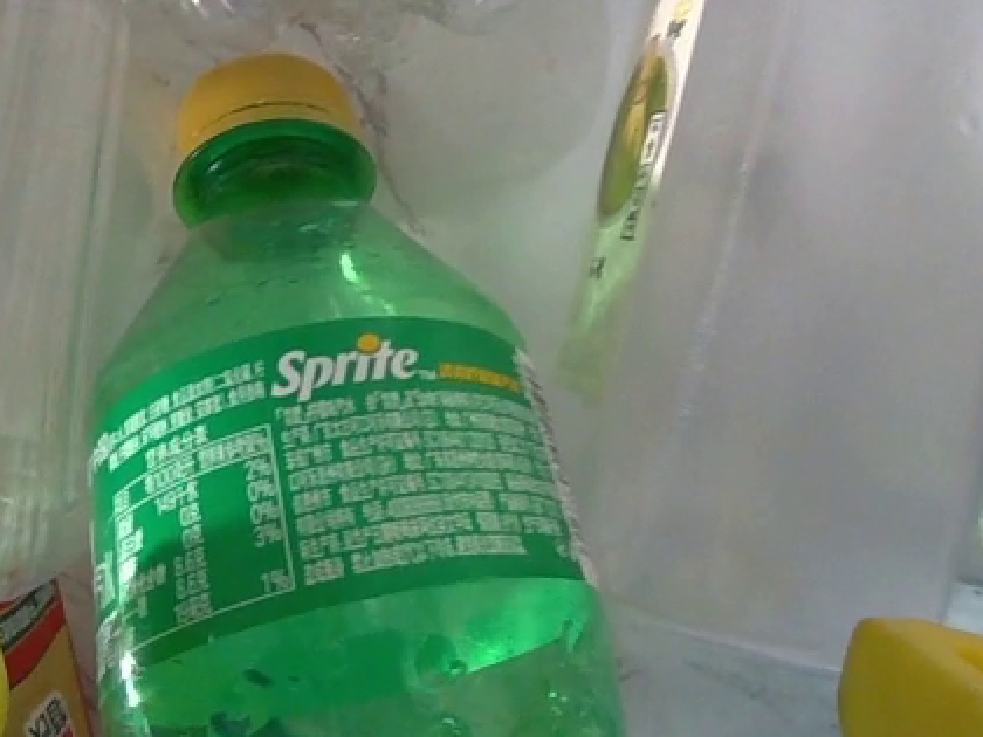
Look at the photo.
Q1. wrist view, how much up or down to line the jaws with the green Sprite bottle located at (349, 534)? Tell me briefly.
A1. 1.5 cm up in the tool frame.

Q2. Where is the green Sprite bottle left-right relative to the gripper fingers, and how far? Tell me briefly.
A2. Roughly 0.7 cm left for the green Sprite bottle.

